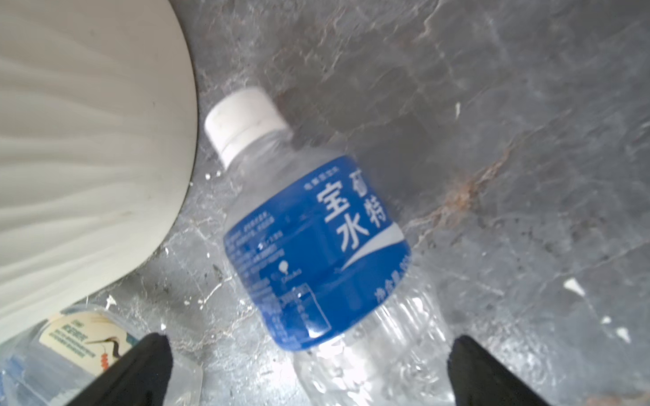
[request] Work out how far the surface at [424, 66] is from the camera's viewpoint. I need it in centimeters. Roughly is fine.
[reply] about 14 cm
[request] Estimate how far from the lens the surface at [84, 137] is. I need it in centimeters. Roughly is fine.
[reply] about 10 cm
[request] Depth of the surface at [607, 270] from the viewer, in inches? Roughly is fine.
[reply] about 5 in
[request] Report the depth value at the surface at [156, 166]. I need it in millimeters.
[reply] about 142 mm
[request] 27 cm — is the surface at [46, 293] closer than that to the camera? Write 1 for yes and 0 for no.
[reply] 1
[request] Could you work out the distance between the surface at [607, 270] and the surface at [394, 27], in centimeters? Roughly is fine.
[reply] about 13 cm
